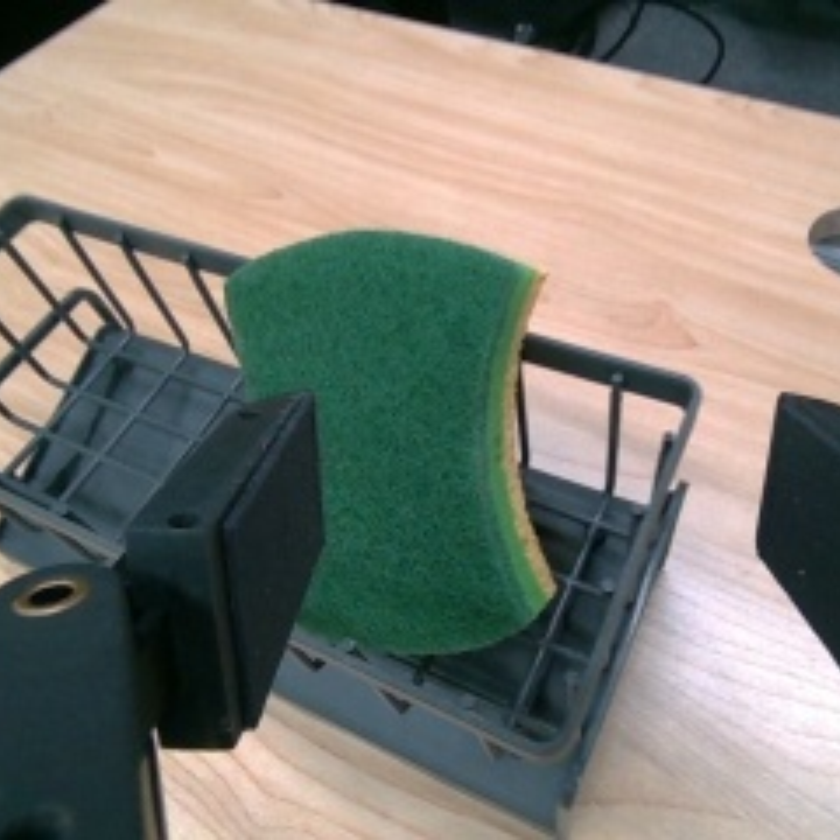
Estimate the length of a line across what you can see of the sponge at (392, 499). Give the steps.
Real size ≈ 9.9 cm
Opposite edges: (380, 234), (400, 657)
Size in pixels = √((400 − 380)² + (657 − 234)²) = 423 px
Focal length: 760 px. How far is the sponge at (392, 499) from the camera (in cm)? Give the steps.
Depth = focal length × real size / size in pixels = 760 × 9.9 / 423 = 17.8 cm
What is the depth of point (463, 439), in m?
0.170
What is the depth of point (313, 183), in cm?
40.5
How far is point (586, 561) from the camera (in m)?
0.225
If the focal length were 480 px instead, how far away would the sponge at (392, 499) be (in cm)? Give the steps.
Depth = focal length × real size / size in pixels = 480 × 9.9 / 423 = 11.2 cm
